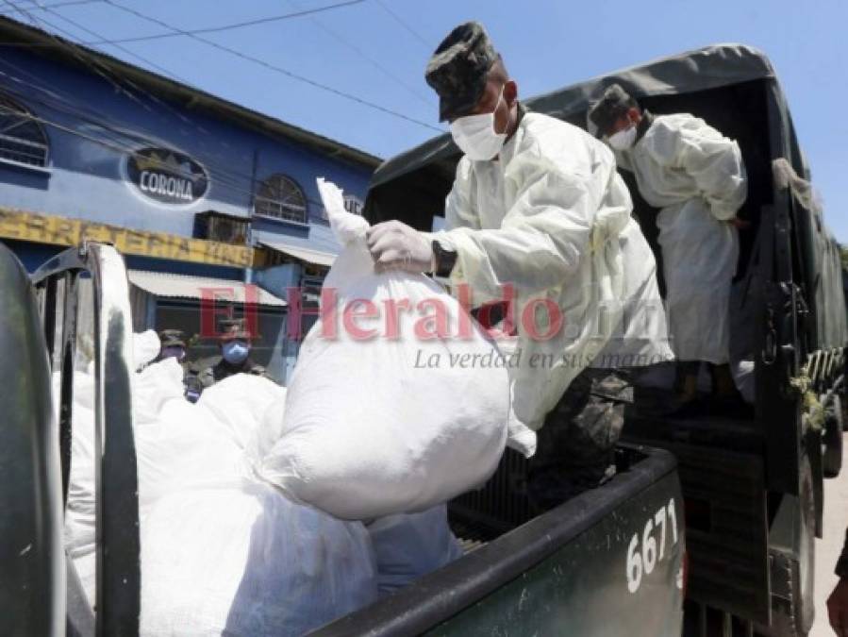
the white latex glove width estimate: 8cm.
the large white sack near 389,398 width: 48cm.
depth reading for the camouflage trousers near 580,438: 172cm.
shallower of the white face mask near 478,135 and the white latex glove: The white latex glove.
